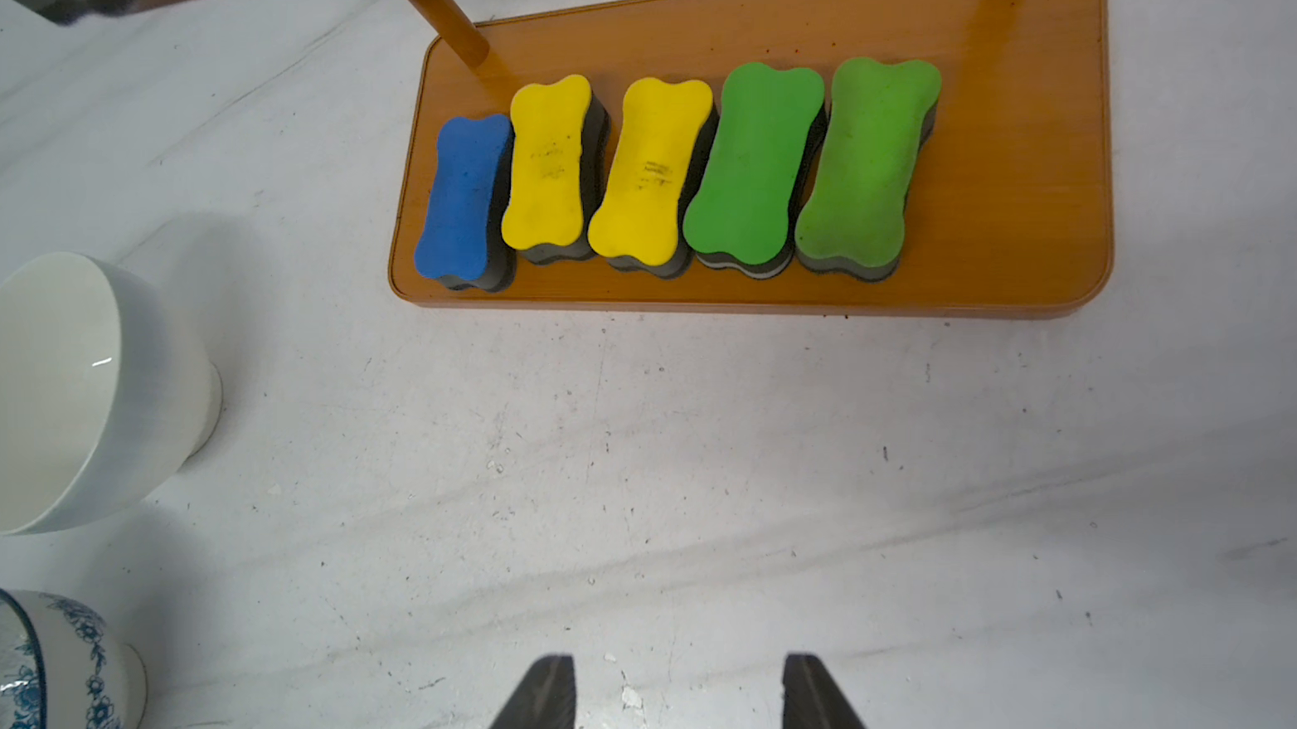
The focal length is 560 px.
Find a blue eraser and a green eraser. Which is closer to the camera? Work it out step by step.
Blue eraser: pixel (462, 253), depth ≈ 23.8 cm
Green eraser: pixel (882, 97), depth ≈ 19.4 cm
Comparison: 19.4 < 23.8
Closer: green eraser
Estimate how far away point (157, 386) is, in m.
0.250
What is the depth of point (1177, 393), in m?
0.183
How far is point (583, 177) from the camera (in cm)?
23.0
